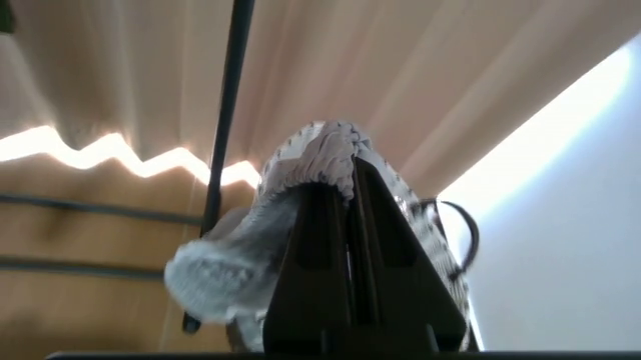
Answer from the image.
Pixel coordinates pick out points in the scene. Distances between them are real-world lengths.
measured distance pixel <567, 339> to pixel <401, 18>: 0.782 meters
pixel <439, 54> camera depth: 0.725 meters
pixel <567, 339> z distance from camera: 0.717 meters
closer: pixel <121, 147> or pixel <366, 56>: Pixel <366, 56>
depth reading for pixel <498, 200>: 0.897 meters
measured depth of pixel <401, 18>: 0.647 meters
depth at pixel <531, 119>: 0.811 meters
real distance pixel <366, 56> to pixel <439, 54>: 0.166 meters
